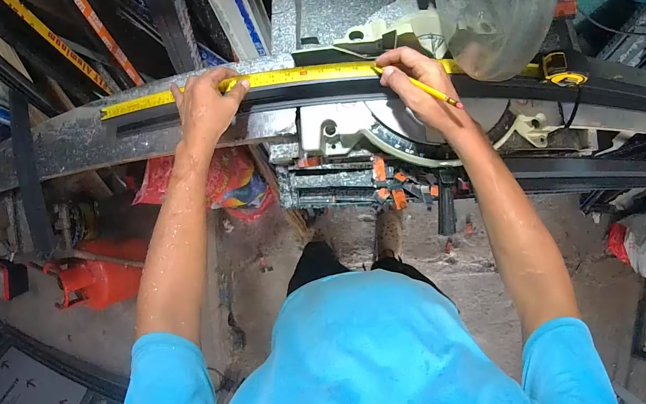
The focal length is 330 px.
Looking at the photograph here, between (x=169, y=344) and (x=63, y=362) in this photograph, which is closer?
(x=169, y=344)

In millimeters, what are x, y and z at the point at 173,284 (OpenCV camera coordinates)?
(-161, 87, 323)

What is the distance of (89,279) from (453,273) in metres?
1.52

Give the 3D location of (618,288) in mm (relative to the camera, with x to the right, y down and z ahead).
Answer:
(1497, 423, 1130)

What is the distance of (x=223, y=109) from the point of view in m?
0.43

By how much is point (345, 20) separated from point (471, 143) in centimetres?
38.0

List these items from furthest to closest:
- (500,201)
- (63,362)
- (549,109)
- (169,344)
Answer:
(63,362)
(549,109)
(500,201)
(169,344)

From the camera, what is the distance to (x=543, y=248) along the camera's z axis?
31.4cm

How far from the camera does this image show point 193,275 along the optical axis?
0.34 meters

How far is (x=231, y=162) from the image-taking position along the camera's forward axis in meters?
1.02

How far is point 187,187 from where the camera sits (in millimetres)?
384

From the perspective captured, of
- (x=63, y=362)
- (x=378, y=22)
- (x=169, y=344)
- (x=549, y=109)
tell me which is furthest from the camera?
(x=63, y=362)

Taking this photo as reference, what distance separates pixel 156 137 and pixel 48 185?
2.430 feet

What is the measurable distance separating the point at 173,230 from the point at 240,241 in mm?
1125

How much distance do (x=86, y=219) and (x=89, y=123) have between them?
0.94 m

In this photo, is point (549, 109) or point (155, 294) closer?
point (155, 294)

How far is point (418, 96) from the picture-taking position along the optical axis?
373 millimetres

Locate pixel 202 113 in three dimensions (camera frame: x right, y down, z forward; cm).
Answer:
(-16.2, -12.0, 41.4)

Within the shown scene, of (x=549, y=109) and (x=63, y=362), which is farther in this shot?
(x=63, y=362)

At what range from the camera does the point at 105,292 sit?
1.13 meters

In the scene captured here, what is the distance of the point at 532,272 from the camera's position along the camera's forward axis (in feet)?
1.04

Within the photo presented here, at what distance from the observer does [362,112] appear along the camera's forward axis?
50.9 centimetres

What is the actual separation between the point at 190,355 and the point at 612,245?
1736 mm
